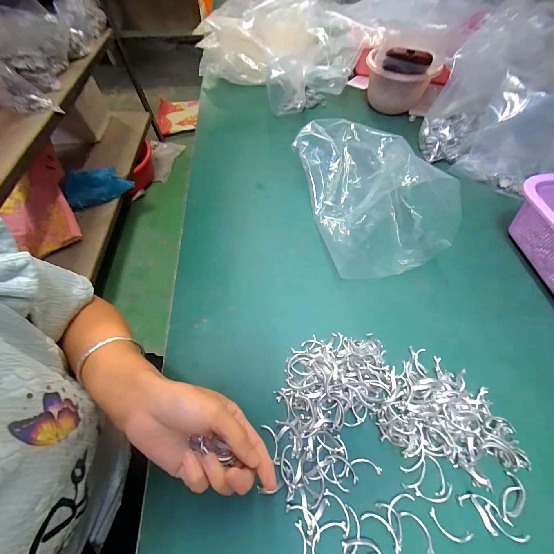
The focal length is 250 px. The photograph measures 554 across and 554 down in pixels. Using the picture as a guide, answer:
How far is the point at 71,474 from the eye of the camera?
206 mm

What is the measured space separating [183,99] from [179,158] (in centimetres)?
51.5

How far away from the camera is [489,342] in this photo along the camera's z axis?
1.033ft

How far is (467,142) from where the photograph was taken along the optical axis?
0.46m

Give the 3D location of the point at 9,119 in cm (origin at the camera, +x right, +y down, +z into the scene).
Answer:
(-85.8, -50.5, 81.2)

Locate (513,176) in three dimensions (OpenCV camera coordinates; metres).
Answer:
(0.409, -0.174, 0.438)

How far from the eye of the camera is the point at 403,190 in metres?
0.40

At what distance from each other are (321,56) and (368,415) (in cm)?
76.1

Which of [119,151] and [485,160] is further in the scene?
[119,151]

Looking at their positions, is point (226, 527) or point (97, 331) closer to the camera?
point (226, 527)

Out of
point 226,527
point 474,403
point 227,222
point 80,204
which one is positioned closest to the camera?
point 226,527

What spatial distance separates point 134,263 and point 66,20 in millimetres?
1004

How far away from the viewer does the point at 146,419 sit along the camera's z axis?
0.21 meters

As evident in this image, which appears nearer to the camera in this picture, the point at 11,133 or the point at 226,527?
the point at 226,527

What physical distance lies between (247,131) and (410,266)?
42.3 cm

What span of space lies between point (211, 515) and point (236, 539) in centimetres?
2.9

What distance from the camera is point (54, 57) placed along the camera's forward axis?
35.66 inches

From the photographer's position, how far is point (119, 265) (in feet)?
3.99

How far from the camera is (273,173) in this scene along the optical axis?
459 mm

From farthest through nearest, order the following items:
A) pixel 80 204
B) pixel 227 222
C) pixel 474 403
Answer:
pixel 80 204, pixel 227 222, pixel 474 403

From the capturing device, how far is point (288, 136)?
48.5cm

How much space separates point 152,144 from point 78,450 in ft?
5.83

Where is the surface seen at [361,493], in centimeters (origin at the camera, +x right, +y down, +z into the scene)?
(7.9, 20.3, 23.7)
